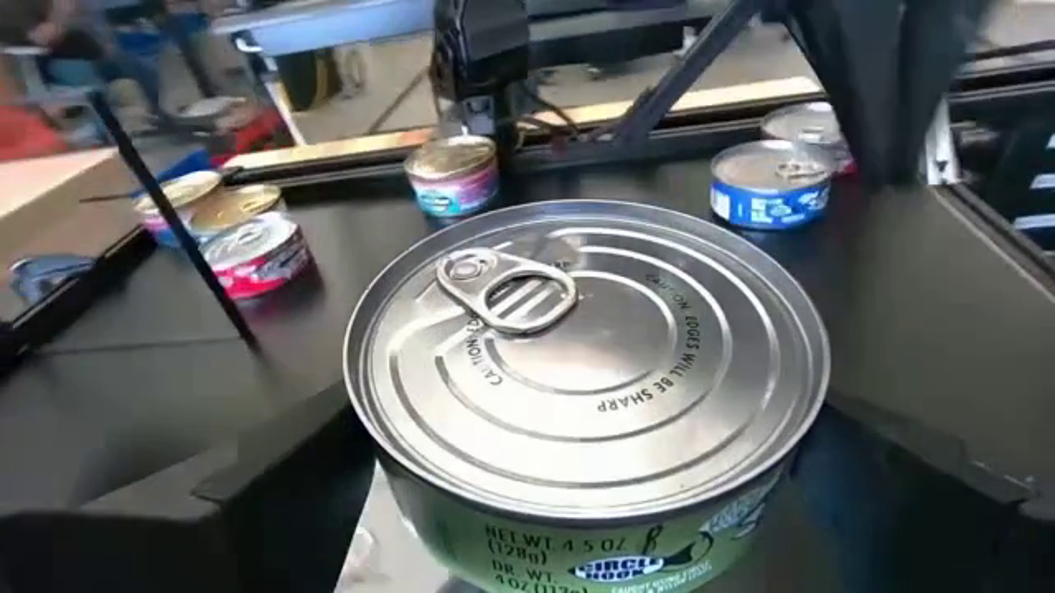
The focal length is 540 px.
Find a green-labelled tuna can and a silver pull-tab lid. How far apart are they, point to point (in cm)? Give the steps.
Green-labelled tuna can: at (587, 343), depth: about 9.6 cm
Silver pull-tab lid: at (473, 270), depth: about 11.2 cm
Difference across the image: about 2.6 cm
Depth difference = 11.2 - 9.6 = 1.6 cm
Distance = sqrt(difference across the image^2 + depth difference^2) = sqrt(2.6^2 + 1.6^2) = 3.1 cm
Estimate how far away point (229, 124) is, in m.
2.736
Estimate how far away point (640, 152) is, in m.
0.526
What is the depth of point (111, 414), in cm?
35.5
